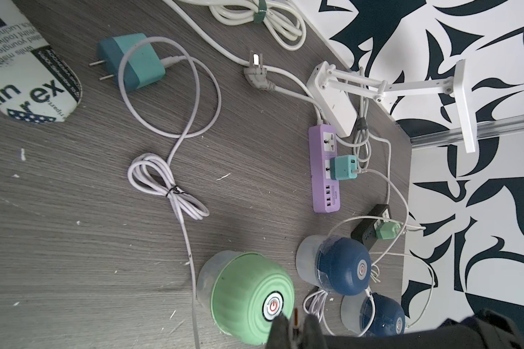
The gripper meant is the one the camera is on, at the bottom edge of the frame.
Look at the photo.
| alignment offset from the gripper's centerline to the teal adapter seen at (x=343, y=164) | 3.8 inches to the right, 2.0 inches down |
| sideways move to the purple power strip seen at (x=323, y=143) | 2.4 inches to the right |
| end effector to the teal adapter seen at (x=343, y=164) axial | 13.4 inches |
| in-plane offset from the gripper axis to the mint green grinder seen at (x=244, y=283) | 1.8 inches to the left, 3.3 inches down |
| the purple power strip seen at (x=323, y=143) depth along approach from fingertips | 14.6 inches |
